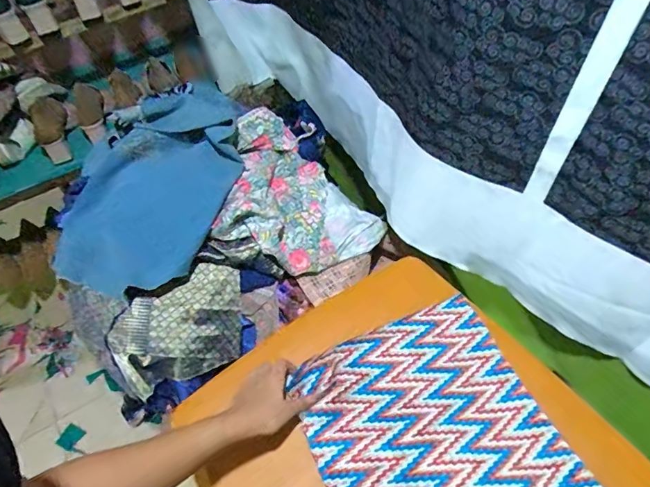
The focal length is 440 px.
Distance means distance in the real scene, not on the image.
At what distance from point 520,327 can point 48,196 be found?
118.7 cm

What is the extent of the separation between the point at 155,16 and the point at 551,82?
101.4 centimetres

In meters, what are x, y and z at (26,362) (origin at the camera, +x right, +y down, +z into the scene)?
(-1.010, 0.402, 1.440)

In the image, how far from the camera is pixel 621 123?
49.9 centimetres

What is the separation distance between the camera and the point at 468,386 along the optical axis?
618 millimetres

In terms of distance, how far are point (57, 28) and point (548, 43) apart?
3.404 ft

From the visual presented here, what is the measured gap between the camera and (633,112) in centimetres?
48.1

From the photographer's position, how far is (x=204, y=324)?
0.839 meters

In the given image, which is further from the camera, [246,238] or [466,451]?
[246,238]

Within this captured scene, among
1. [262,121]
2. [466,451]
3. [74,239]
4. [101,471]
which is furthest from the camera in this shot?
[74,239]

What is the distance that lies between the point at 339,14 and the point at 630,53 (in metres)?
0.574

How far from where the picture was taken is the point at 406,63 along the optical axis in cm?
70.4

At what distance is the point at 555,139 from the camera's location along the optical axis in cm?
56.8

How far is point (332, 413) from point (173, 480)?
0.211 m

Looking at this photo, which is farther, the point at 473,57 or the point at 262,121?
the point at 262,121

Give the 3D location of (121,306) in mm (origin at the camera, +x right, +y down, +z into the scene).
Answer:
(-390, 122, 825)

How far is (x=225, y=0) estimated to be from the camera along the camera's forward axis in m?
1.118

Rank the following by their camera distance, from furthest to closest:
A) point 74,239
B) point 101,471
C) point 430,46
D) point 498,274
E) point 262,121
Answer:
point 74,239
point 262,121
point 498,274
point 430,46
point 101,471

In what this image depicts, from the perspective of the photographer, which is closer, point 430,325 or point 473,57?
point 473,57

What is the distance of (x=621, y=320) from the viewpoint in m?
0.691

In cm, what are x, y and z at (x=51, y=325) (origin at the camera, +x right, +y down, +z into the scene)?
(-100.6, 30.0, 157.3)

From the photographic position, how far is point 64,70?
1.123 m

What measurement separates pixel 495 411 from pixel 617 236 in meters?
0.281
